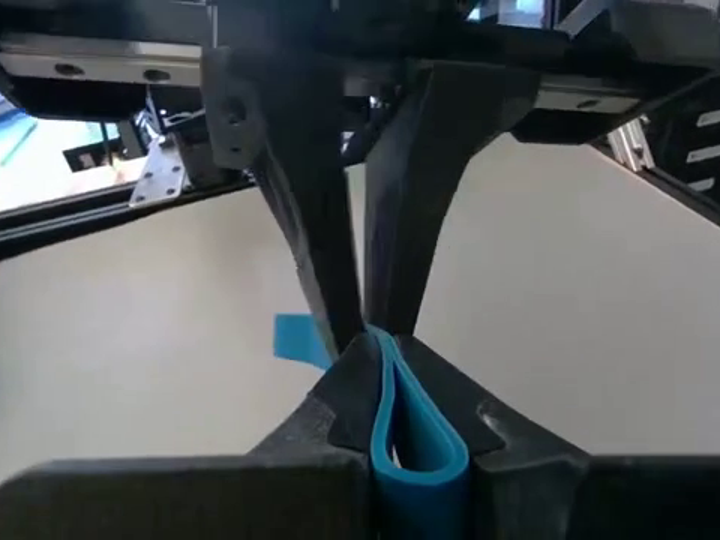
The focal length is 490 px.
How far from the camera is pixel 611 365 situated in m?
0.269

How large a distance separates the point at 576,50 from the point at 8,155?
3927mm

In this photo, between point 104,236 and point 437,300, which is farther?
point 104,236

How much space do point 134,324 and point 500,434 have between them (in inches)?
13.46

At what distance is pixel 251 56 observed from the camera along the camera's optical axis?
102mm

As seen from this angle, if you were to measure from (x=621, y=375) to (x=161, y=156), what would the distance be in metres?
0.510

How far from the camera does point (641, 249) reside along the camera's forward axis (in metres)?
0.343

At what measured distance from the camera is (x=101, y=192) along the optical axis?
0.523m

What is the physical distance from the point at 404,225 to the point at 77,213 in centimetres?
47.6

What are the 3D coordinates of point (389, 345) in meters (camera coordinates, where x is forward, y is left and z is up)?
(0.099, -0.006, -0.015)

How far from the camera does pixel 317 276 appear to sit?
113 mm

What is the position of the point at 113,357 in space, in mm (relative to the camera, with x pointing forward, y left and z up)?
(325, 169, -60)

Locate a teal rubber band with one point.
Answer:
(405,428)

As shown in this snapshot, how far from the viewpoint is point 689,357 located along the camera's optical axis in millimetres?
267

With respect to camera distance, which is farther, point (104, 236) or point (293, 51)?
point (104, 236)

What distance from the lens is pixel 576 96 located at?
0.437 ft

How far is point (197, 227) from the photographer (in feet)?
1.477

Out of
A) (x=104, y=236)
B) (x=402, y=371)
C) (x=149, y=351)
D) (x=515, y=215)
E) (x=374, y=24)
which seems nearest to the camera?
(x=402, y=371)
